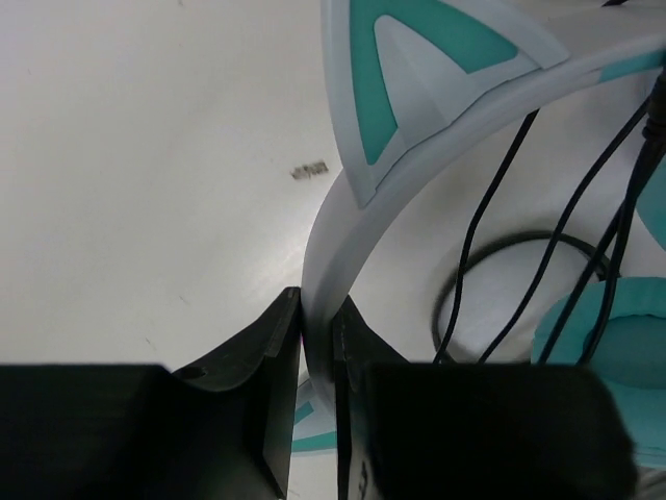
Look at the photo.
**Of the point at (x=441, y=168) and the point at (x=101, y=178), which sits deeper in the scene?**
point at (x=101, y=178)

**The point at (x=31, y=378) or the point at (x=551, y=222): which one is nearer the camera?**
point at (x=31, y=378)

**What is the depth value of the point at (x=618, y=174) in millimetres?**
304

